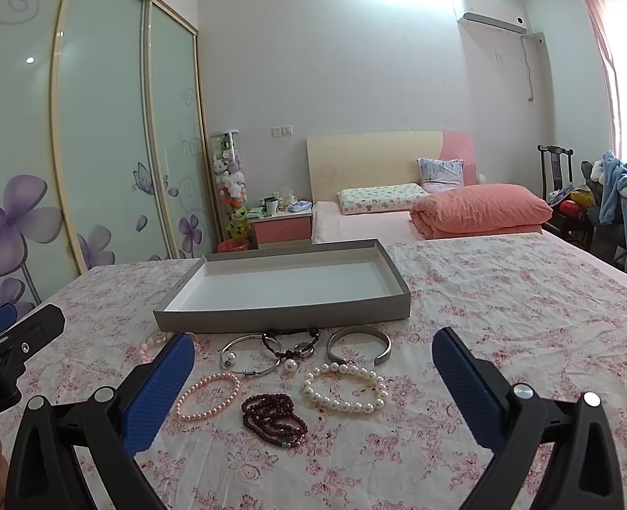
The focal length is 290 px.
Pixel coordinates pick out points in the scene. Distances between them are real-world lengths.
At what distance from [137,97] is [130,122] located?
190mm

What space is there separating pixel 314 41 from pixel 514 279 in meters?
2.463

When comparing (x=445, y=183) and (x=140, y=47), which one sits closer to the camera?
(x=140, y=47)

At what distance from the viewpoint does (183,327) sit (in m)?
0.333

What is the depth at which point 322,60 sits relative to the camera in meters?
2.019

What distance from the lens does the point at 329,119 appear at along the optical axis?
220.3cm

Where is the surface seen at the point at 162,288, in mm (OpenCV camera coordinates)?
(-282, 63, 483)

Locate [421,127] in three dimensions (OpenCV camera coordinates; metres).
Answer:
(0.938, -1.101, 2.191)

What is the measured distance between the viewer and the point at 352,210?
195.4cm

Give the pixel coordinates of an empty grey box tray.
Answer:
(282, 318)

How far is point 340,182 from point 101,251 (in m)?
1.829

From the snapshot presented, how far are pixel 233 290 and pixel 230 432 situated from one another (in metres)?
0.267

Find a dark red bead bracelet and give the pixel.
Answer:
(275,418)

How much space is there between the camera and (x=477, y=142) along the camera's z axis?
7.209ft

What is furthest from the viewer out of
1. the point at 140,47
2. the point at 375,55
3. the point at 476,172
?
the point at 476,172

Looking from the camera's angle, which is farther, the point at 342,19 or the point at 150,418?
the point at 342,19

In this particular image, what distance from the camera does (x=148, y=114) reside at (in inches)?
54.59

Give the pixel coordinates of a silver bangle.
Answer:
[259, 371]

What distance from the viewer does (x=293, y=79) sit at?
82.14 inches

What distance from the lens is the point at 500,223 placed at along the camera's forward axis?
1146 mm

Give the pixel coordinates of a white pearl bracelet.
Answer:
[338, 406]

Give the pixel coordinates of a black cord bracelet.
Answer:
(273, 348)

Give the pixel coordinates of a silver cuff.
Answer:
[356,329]
